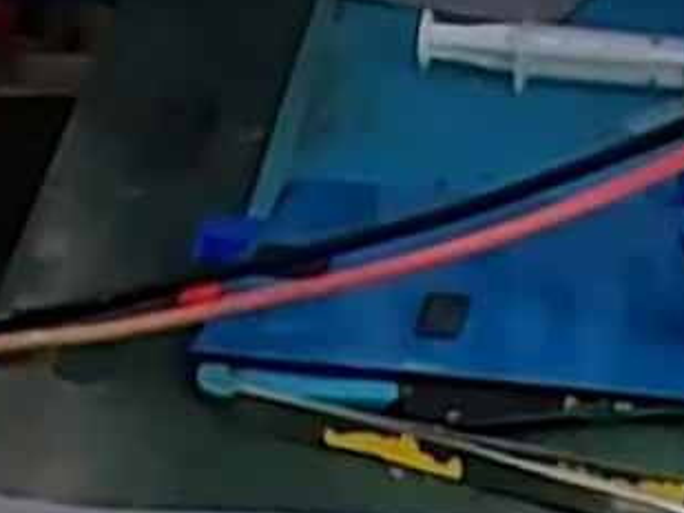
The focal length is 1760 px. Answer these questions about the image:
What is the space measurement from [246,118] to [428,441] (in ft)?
0.511

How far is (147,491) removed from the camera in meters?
0.308

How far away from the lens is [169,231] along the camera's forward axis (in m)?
0.395

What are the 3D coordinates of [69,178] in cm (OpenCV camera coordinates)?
(-6.2, -1.8, 41.4)

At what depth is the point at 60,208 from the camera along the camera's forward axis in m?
0.403

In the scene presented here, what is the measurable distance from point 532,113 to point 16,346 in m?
0.163

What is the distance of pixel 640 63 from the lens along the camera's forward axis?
1.449 feet

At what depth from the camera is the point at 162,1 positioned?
1.712 ft

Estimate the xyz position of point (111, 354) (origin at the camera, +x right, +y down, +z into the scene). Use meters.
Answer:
(-0.044, 0.019, 0.351)

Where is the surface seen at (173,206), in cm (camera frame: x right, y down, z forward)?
(-3.8, -1.1, 40.6)

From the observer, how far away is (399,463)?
0.318 m

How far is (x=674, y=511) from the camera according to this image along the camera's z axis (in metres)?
0.296

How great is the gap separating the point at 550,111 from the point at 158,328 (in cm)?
14.8

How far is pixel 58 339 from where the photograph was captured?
354 millimetres

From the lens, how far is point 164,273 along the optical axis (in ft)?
1.212
